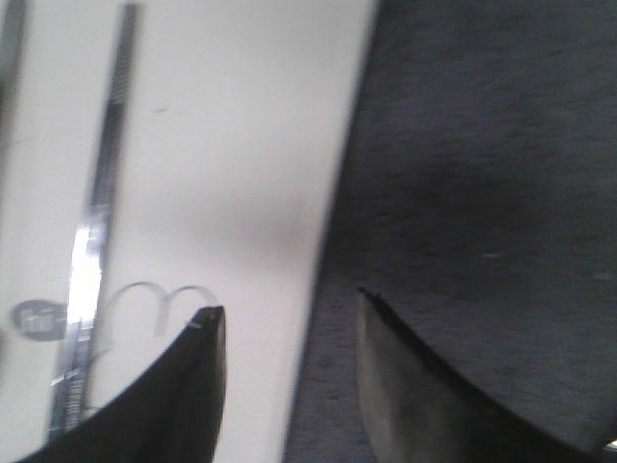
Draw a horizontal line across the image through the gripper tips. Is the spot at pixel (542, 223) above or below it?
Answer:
Above.
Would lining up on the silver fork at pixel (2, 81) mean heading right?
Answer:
No.
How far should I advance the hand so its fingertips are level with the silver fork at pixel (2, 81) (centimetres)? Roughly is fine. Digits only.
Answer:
12
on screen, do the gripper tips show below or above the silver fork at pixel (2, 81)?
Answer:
Below.
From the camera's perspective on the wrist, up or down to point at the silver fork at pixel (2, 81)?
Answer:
up
